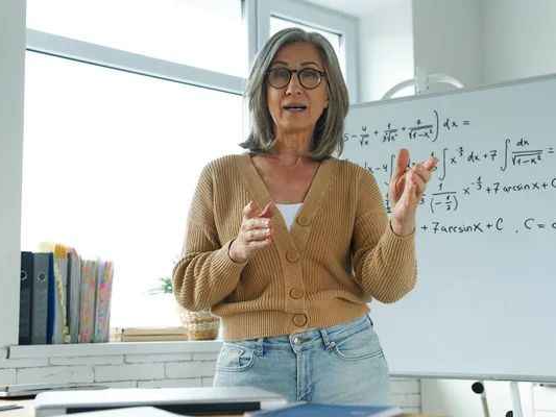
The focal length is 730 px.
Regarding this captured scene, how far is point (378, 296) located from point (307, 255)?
16 centimetres

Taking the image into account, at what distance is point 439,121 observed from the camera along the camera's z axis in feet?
8.45

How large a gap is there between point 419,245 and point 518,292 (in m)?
0.38

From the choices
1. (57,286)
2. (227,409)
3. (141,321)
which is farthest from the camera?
(141,321)

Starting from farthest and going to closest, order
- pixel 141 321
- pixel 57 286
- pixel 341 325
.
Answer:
pixel 141 321, pixel 57 286, pixel 341 325

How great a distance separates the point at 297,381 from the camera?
1307mm

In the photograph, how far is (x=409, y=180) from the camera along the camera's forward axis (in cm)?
129

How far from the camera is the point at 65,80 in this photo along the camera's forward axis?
2764 mm

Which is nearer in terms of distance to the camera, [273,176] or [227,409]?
[227,409]

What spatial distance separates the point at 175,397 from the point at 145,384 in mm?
1754

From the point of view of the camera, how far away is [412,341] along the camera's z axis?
8.31 ft

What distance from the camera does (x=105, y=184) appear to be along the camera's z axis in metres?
2.84

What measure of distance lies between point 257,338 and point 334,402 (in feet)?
0.61

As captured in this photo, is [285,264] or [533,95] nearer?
[285,264]

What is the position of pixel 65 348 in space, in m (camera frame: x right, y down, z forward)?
(-0.68, 0.45, 2.33)

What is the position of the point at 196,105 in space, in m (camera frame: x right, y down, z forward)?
(-0.35, -0.45, 3.16)

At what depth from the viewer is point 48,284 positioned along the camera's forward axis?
2.35 meters

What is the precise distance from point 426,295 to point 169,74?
1.36 meters

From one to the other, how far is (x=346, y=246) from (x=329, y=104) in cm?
33

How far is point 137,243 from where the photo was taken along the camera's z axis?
9.42ft

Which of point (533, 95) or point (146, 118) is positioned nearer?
point (533, 95)

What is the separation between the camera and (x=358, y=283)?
1.48 metres

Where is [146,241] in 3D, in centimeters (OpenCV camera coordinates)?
(-52, 13, 290)
